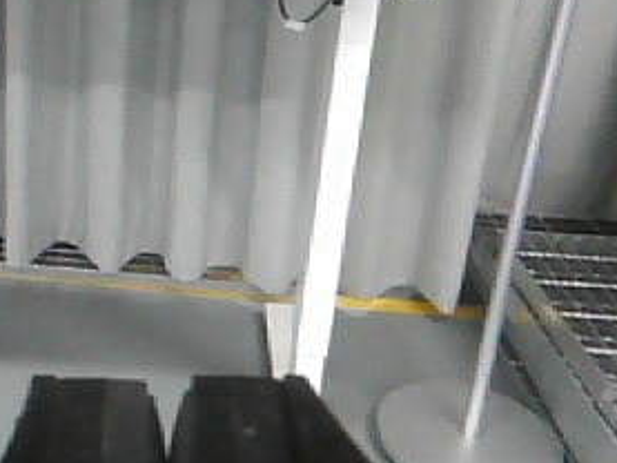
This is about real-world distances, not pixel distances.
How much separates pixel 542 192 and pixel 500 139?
0.182 metres

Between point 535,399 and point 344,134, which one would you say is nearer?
point 344,134

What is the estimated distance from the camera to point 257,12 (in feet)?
6.193

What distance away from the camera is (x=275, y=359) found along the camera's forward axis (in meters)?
1.875

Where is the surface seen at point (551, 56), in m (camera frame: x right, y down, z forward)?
(0.314, -0.230, 1.488)

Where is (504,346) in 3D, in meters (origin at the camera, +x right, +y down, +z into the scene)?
(0.344, 0.203, 2.049)

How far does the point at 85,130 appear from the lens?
1.960 metres

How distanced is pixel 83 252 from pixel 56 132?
0.837 feet

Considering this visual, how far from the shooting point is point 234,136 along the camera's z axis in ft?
6.527

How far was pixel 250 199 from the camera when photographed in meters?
2.043

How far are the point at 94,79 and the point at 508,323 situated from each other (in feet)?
2.789

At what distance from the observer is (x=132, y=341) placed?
1914 millimetres

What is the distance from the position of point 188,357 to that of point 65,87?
523mm

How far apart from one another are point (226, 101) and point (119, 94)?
192mm

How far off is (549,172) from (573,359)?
606 millimetres

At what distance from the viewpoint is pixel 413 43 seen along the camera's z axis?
1.911 metres

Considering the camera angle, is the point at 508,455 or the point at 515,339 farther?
the point at 515,339

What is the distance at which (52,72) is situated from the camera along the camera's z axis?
74.49 inches

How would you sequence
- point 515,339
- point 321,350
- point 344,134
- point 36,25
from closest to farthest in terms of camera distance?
point 344,134, point 321,350, point 36,25, point 515,339

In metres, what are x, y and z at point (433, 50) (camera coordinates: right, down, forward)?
(0.213, -0.313, 1.927)

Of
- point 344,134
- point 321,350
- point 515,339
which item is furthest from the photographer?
point 515,339

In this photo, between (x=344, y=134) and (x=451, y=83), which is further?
(x=451, y=83)

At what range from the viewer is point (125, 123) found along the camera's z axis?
1.935 m
